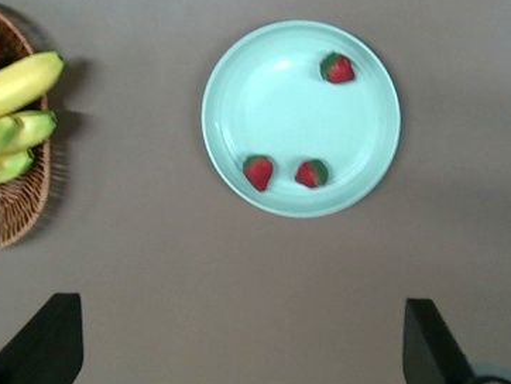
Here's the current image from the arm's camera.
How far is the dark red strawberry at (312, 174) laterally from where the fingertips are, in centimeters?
4.4 right
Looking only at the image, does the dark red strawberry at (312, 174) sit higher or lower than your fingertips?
higher
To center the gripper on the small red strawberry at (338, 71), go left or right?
right
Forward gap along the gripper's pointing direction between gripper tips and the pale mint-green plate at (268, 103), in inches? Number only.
16.2
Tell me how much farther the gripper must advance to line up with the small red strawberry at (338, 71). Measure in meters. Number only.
0.383
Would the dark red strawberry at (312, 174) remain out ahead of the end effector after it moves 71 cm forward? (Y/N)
N
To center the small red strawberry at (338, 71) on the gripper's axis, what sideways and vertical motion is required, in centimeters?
6.8 right, 8.0 up
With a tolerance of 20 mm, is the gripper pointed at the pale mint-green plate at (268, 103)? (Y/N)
N
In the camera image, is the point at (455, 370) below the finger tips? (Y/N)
Y
